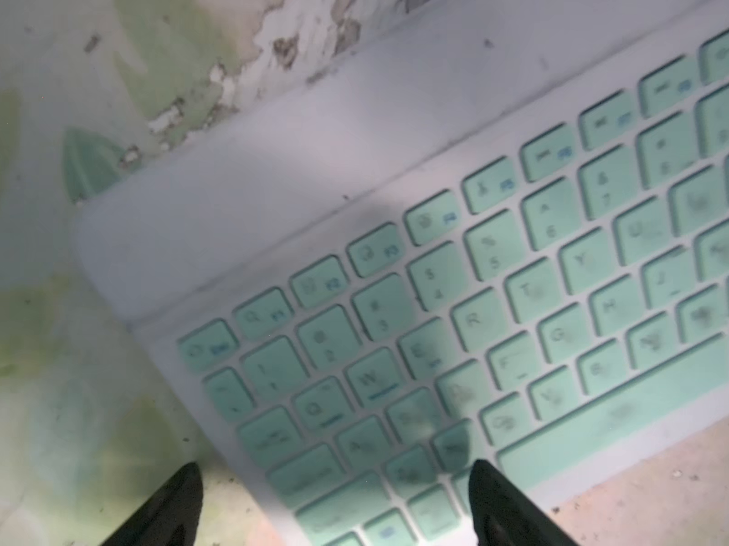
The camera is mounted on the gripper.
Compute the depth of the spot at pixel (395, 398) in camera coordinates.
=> 9.4 cm
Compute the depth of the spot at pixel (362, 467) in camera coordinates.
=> 9.7 cm
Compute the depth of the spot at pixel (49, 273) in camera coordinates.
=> 7.2 cm
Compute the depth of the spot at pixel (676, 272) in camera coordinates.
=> 10.4 cm
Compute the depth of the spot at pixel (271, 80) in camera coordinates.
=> 7.5 cm
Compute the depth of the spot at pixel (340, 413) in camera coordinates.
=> 9.2 cm
